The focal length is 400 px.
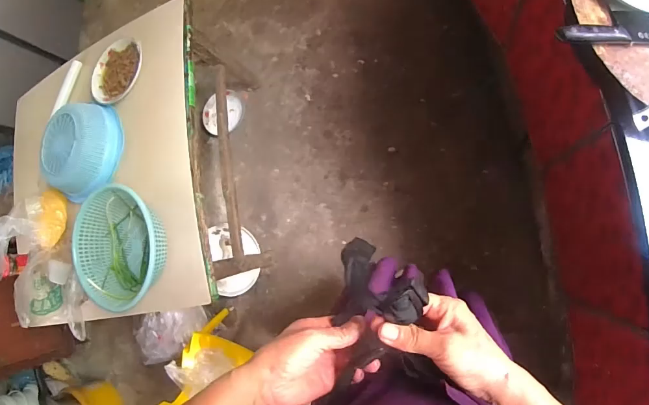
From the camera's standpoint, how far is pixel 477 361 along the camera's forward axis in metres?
0.30

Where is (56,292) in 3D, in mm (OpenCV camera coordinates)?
(-715, 214, 856)

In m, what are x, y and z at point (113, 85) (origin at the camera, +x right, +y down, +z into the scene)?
(-0.551, -0.308, 0.898)

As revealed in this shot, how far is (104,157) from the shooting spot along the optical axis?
33.87 inches

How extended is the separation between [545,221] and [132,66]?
1279 millimetres

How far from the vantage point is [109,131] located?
86.3 centimetres

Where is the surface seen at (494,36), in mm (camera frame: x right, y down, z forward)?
(524, -547, 1117)

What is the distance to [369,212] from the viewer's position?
131.1cm

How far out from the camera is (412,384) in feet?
1.09

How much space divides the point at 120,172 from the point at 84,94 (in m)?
0.26

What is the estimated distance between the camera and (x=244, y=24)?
150.6cm

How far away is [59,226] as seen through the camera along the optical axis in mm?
882

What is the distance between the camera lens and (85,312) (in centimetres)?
79.0

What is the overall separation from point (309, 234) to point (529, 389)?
42.14 inches

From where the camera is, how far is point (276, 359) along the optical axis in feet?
1.04
